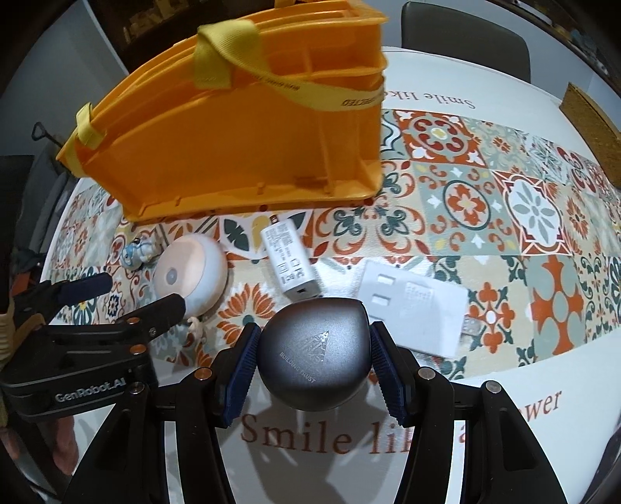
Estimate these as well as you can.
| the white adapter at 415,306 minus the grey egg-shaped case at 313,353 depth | 4.5 cm |
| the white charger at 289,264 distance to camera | 14.3 cm |
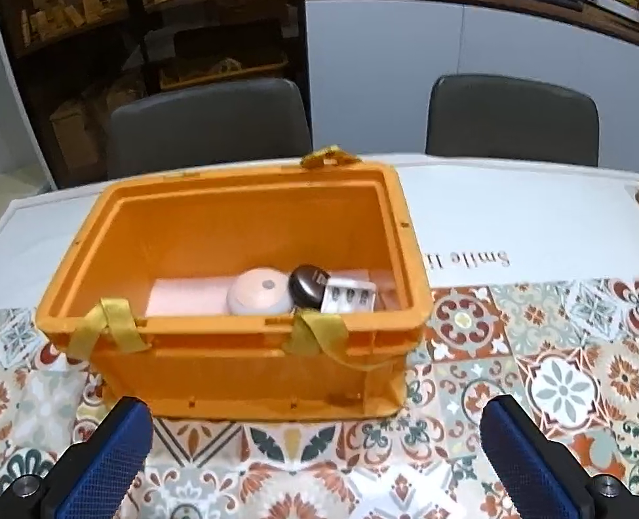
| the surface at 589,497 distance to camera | 6.1 cm |
